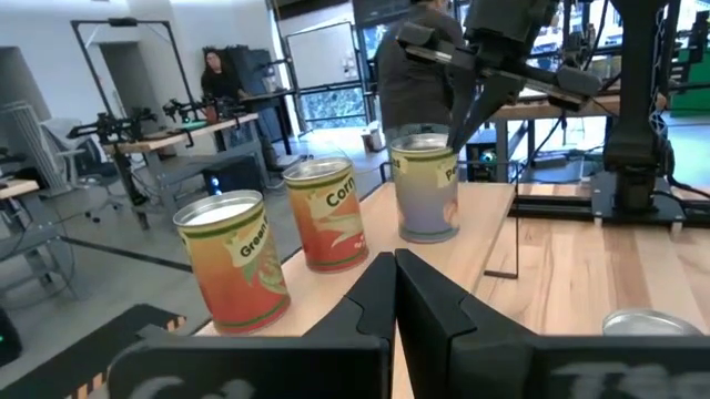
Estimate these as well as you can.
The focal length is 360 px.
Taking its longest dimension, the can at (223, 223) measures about 11.2 centimetres.
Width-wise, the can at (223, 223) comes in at 6.2 centimetres.
